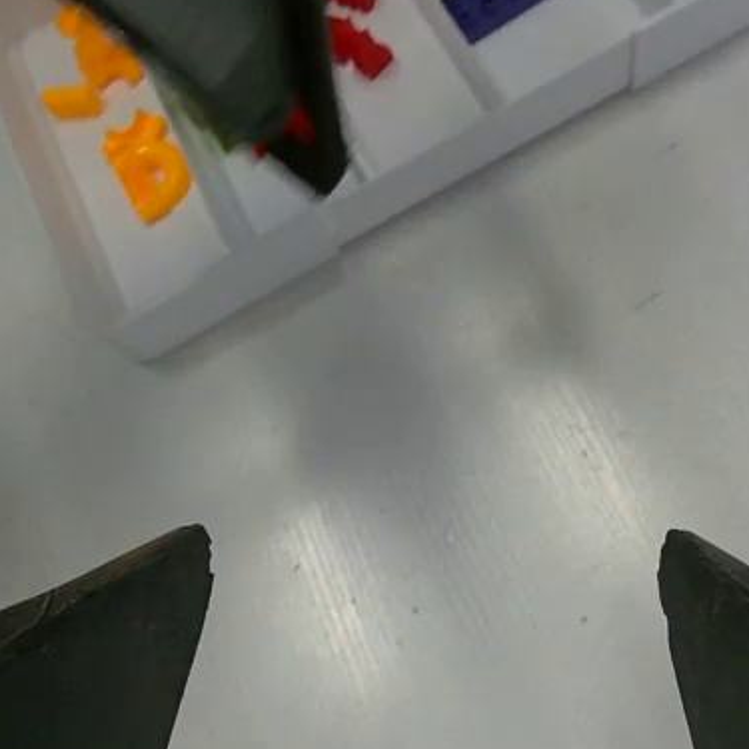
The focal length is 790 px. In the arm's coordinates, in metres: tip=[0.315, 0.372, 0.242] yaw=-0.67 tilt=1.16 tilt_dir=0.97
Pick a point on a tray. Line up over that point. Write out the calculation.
Tray: pixel (234, 306)
Spot straight below the gripper: (532, 623)
Gap right in the image ≈ -0.155 m
Gap up in the image ≈ 0.168 m
Image right, in the arm's axes = (cos(yaw), sin(yaw)) = (cos(-0.67), sin(-0.67)) = (0.784, -0.621)
Image up, in the arm's axes = (-sin(yaw), cos(yaw)) = (0.621, 0.784)
Move = gap right × image right + gap up × image up = -0.155 × (0.784, -0.621) + 0.168 × (0.621, 0.784) = (-0.017, 0.228) m
New position = tip + move = (0.315, 0.372) + (-0.017, 0.228) = (0.298, 0.600) m
Distance to move = √((-0.017)² + 0.228²) = 0.229 m
Already lined up (within 0.02 m)? 0.229 ≥ 0.02, so no
